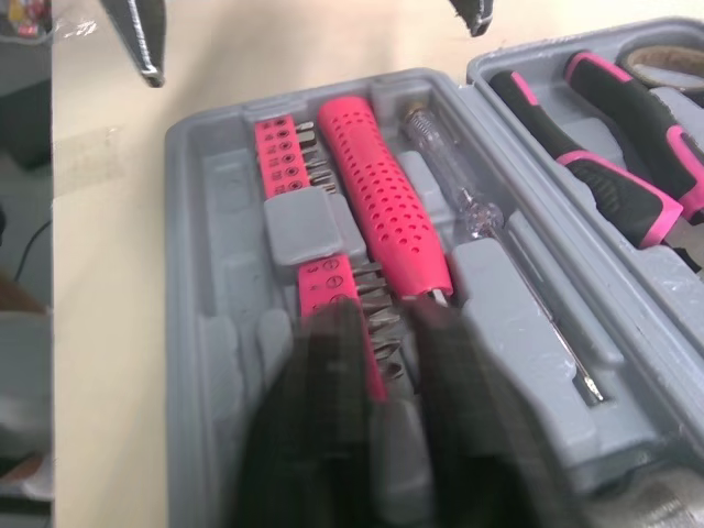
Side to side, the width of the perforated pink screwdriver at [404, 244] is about 2 cm.
